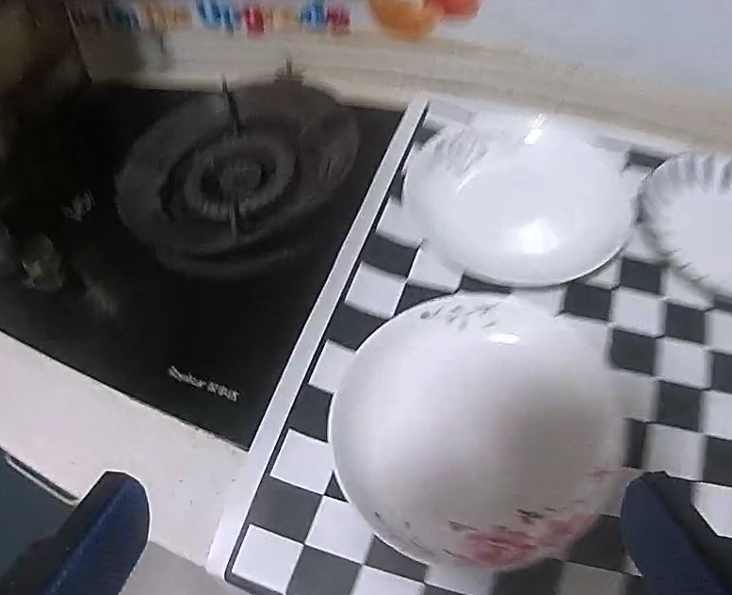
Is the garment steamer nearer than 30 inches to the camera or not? I can't spot any garment steamer.
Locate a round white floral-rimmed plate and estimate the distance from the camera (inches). (478, 428), 17.8 inches
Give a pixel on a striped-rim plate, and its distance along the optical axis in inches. (727, 226), 20.6 inches
